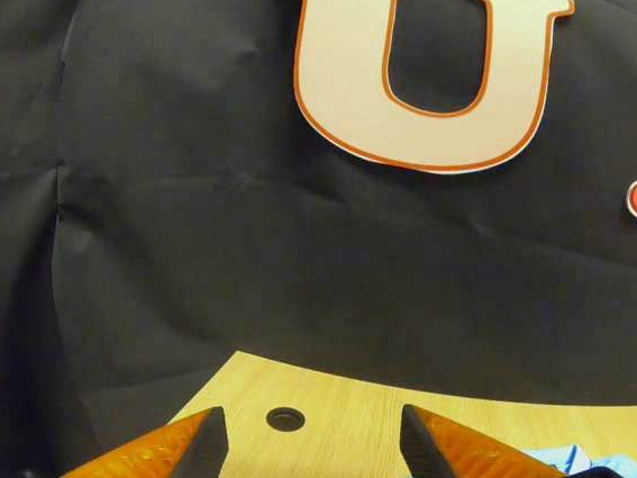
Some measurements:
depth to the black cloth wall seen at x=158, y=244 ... 0.482 m
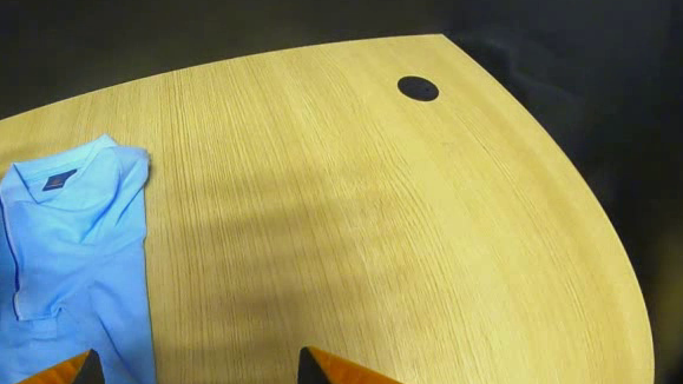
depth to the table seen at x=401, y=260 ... 0.312 m
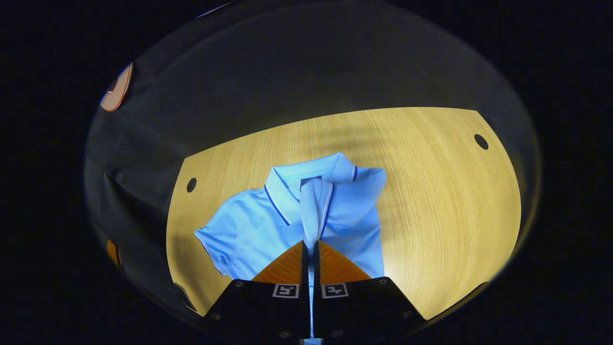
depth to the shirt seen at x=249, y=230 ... 0.253 m
